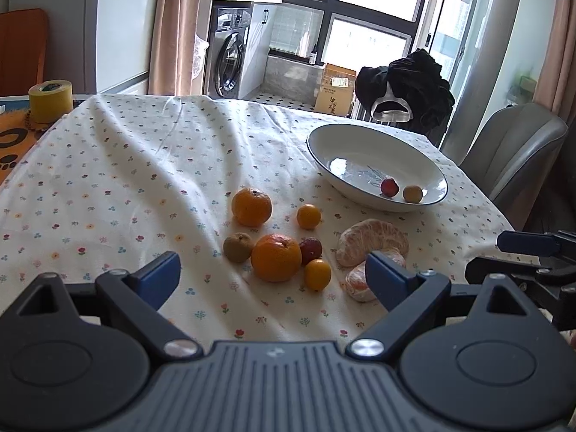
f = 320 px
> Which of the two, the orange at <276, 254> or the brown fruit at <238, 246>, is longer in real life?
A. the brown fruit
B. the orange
B. the orange
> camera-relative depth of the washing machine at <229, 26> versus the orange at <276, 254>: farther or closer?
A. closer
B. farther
B. farther
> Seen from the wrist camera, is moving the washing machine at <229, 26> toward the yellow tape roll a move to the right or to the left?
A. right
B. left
B. left
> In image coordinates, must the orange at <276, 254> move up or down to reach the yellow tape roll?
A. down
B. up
B. up
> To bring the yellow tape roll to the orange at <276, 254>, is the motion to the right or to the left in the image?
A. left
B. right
B. right
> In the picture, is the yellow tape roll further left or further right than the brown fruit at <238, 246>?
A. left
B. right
A. left
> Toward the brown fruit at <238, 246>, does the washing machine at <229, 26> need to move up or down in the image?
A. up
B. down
B. down
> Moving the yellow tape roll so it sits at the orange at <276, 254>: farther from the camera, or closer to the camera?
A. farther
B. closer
B. closer
